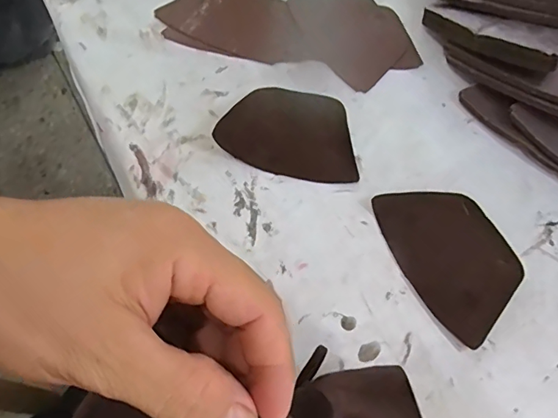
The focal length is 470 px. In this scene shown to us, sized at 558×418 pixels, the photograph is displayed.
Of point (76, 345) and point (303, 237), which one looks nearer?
point (76, 345)

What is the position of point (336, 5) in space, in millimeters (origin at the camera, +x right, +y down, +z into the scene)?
(52, -185, 427)

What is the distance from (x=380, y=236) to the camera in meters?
0.32

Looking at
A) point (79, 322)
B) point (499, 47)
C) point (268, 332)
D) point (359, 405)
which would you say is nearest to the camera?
point (79, 322)

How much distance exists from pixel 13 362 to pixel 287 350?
3.27 inches

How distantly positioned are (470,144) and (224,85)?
197 mm

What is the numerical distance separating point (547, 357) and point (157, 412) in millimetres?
251

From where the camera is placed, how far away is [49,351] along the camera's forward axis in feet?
0.44

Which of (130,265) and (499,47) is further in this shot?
(499,47)

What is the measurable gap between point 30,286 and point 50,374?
27 mm

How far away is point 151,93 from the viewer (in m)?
0.37

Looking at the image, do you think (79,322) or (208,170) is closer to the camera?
(79,322)

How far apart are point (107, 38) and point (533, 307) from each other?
0.39 m

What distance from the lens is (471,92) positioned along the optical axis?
14.80 inches

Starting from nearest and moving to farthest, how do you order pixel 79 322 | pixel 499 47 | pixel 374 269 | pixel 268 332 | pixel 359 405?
pixel 79 322, pixel 268 332, pixel 359 405, pixel 374 269, pixel 499 47

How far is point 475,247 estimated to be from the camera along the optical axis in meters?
0.32

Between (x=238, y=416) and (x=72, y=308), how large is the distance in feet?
0.21

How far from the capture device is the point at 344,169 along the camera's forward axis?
0.35 m

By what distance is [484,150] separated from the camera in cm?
35.6

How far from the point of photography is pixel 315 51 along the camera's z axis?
39.8cm

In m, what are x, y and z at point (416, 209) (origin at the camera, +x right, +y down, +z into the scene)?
(0.095, 0.001, 0.326)

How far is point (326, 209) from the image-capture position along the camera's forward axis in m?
0.33

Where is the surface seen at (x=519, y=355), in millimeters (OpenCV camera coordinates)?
(148, 90, 289)
